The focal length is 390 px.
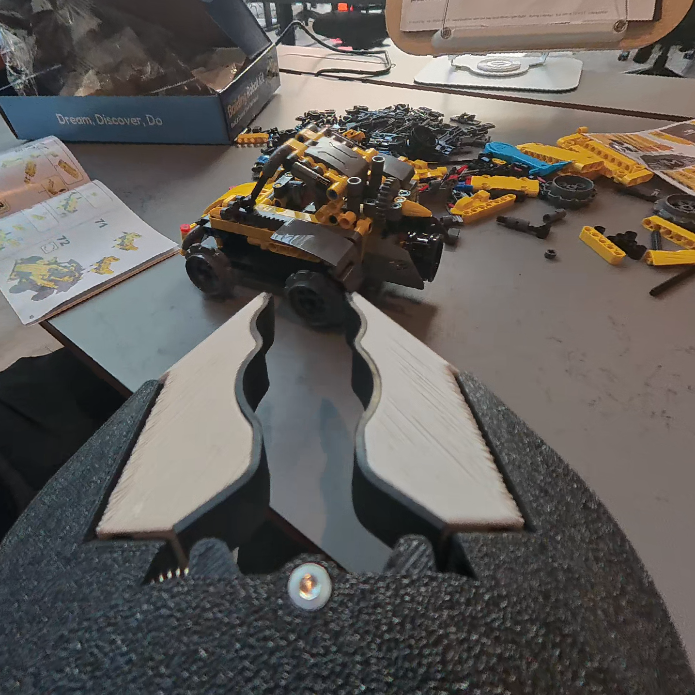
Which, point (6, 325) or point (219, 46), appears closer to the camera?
point (219, 46)

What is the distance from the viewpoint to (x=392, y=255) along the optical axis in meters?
0.233

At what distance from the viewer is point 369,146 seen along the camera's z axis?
436 mm

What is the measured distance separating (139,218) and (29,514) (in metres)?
0.351

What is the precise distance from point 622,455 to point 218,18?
0.547 m

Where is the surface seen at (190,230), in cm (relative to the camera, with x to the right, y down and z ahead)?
(-12.1, -8.8, 28.1)

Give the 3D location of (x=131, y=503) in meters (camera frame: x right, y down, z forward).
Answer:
(-0.037, 0.026, 0.063)

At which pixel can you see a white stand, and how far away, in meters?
(500,74), 0.591 meters

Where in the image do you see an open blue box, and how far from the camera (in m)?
(120, 43), 0.462 m

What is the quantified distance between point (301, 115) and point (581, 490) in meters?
0.579

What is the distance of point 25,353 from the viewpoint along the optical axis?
114.0cm

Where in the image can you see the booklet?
[65,224]

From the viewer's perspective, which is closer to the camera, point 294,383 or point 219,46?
point 294,383

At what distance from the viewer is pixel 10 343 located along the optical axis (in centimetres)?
117.0

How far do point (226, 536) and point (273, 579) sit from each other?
0.018 m

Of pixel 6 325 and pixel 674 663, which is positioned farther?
pixel 6 325

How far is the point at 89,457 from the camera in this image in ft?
0.230

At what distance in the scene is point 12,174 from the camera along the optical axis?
1.142 ft

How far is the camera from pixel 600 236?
0.990ft

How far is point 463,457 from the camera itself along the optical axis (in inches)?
3.06
